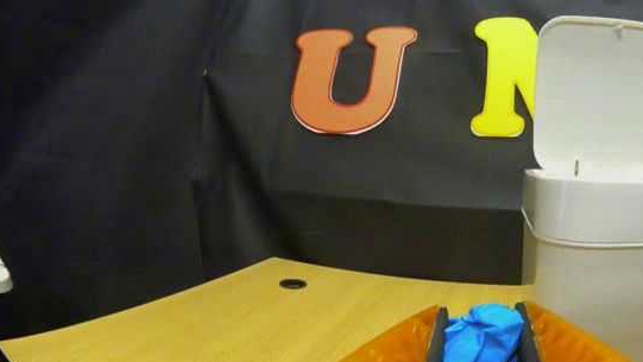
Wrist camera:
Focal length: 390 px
As far as I can tell, the counter located at (203, 326) is 0.500 metres from the camera.
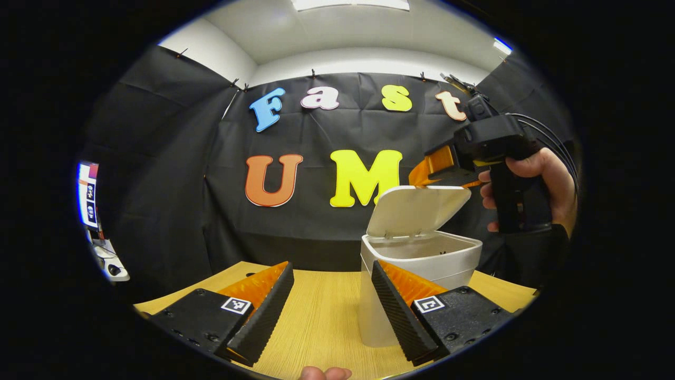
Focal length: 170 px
As far as I can tell, the surface at (345, 245) is 0.672 metres from the camera.
